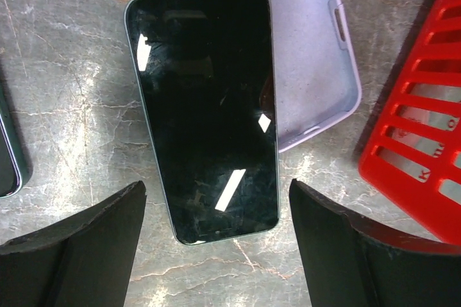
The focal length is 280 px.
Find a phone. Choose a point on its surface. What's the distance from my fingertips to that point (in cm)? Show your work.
Where the fingertips would meet: at (217, 188), depth ≈ 14.9 cm
Phone: at (200, 40), depth ≈ 13.8 cm
Ahead = object depth − fingertip depth = 13.8 − 14.9 = -1.1 cm
Right of the fingertips ≈ -0.9 cm
Down from the fingertips ≈ -7.5 cm
Distance = √(ahead² + right² + down²) = √((-1.1)² + (-0.9)² + (-7.5)²) = 7.6 cm
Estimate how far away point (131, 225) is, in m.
0.124
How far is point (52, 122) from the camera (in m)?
0.148
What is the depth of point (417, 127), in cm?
15.6
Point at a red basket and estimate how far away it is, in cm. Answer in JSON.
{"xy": [447, 60], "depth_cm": 15.1}
